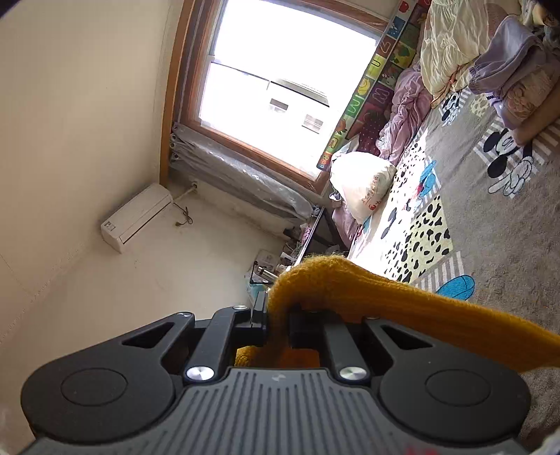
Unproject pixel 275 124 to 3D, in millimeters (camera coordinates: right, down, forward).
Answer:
(-9, -935, 2022)

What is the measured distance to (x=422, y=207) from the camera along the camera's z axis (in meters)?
0.719

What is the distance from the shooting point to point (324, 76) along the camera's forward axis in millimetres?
1631

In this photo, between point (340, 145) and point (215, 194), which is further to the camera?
point (215, 194)

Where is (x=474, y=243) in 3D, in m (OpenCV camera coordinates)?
(0.382, 0.012, 0.401)

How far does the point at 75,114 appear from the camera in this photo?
3.908 feet

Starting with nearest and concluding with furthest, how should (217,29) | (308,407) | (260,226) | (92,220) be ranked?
(308,407) → (217,29) → (92,220) → (260,226)

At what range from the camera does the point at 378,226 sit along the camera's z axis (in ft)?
3.621

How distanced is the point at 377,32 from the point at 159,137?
210.3 centimetres

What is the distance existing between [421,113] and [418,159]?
0.369 m

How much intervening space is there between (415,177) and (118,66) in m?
1.948

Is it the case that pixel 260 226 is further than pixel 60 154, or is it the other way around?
pixel 260 226

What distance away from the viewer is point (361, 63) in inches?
57.58

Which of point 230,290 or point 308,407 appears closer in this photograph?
point 308,407

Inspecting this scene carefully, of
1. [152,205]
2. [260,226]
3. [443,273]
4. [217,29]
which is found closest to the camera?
[443,273]

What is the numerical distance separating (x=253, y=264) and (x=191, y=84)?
5.675ft

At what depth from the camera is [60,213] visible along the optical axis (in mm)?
1476

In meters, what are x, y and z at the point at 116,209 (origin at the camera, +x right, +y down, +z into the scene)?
(-1.561, -0.273, 2.183)

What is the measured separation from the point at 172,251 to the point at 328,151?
62.93 inches

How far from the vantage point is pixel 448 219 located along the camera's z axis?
533 mm

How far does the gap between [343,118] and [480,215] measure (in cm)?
147.7

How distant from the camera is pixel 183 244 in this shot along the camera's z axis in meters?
2.331

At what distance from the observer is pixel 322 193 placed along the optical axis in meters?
2.166
